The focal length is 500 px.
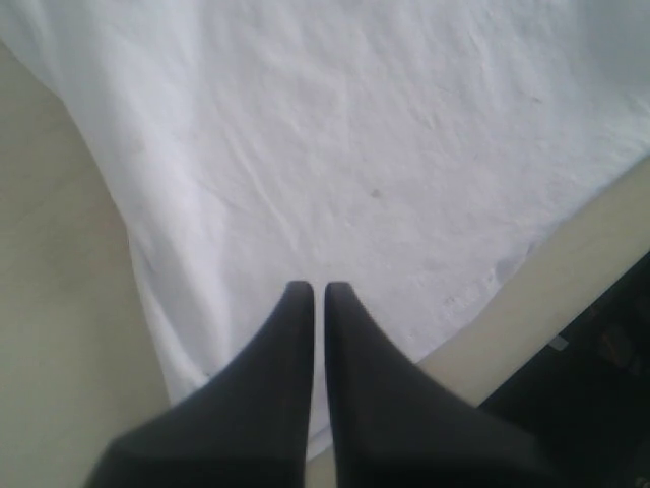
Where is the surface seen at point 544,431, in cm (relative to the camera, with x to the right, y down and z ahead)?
(12.5, 11.9, 28.7)

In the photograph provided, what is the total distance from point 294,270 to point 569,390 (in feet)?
0.591

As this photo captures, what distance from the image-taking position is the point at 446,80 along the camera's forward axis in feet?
0.939

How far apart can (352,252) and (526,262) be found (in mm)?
103

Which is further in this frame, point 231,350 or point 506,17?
point 506,17

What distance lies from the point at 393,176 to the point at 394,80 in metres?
0.054

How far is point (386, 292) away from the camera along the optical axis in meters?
0.269

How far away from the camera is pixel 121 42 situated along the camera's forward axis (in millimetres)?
249

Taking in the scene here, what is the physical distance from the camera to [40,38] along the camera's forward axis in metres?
0.241

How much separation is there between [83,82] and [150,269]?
0.314 ft

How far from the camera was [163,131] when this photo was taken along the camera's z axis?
0.248 m

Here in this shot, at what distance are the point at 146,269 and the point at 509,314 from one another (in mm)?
197

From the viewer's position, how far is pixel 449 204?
280 mm

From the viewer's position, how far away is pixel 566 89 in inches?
11.93

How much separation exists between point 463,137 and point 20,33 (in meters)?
0.231

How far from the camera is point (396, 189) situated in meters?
0.274

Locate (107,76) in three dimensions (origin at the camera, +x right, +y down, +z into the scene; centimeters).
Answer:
(-10.6, -7.0, 24.6)

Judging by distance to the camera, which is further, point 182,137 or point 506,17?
point 506,17

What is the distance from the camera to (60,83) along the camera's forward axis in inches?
9.50

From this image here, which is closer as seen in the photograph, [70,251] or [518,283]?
[70,251]

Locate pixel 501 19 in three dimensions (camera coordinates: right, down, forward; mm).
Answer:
(105, -119, 298)
